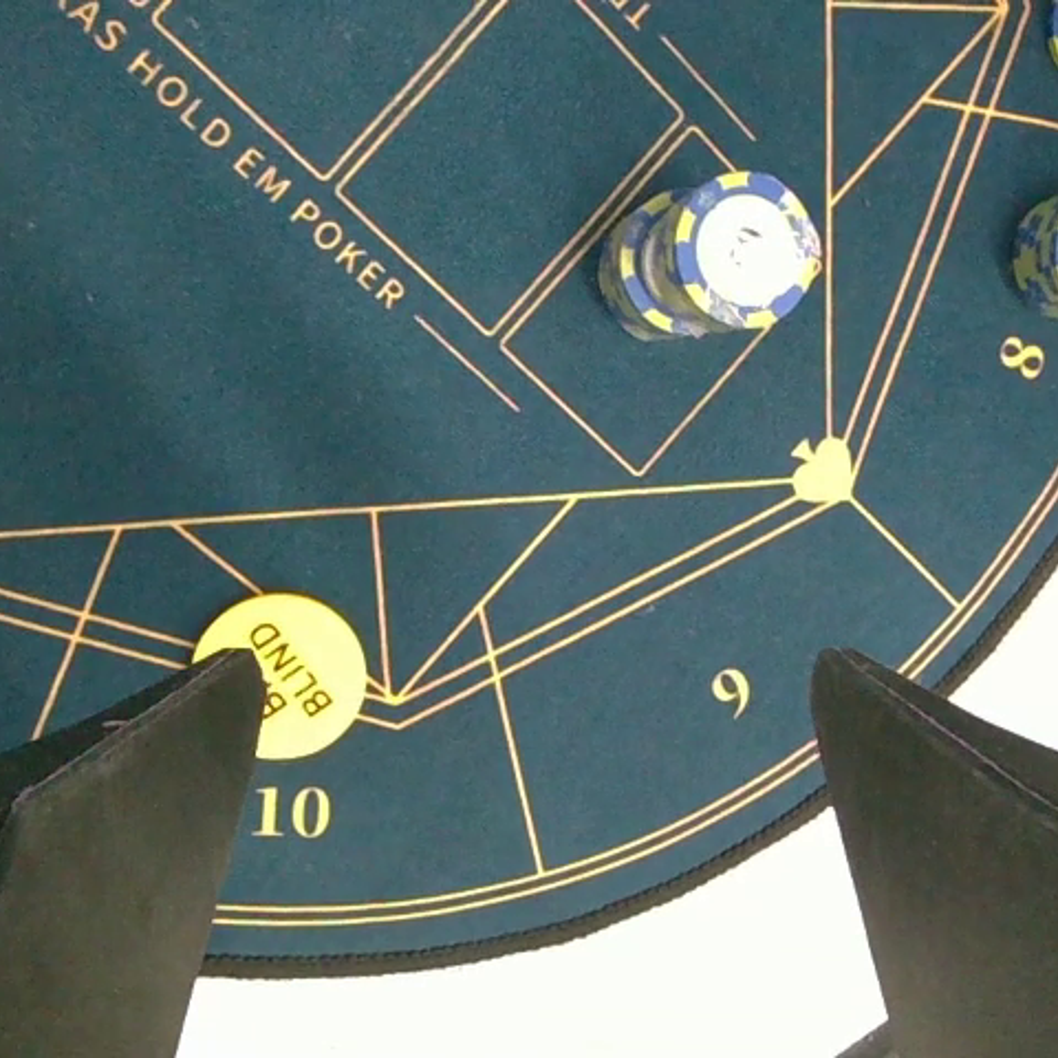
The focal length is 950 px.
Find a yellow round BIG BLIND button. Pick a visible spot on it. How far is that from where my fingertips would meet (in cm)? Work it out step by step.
Where the fingertips would meet: at (541, 659), depth ≈ 14.9 cm
Yellow round BIG BLIND button: at (281, 627), depth ≈ 27.9 cm
Ahead = object depth - fingertip depth = 27.9 - 14.9 = 13.0 cm
Right of the fingertips ≈ -7.9 cm
Down from the fingertips ≈ 0.7 cm
Distance = √(ahead² + right² + down²) = √(13.0² + (-7.9)² + 0.7²) = 15.2 cm
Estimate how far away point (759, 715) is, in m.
0.32
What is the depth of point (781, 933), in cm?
34.0
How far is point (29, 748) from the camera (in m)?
0.10
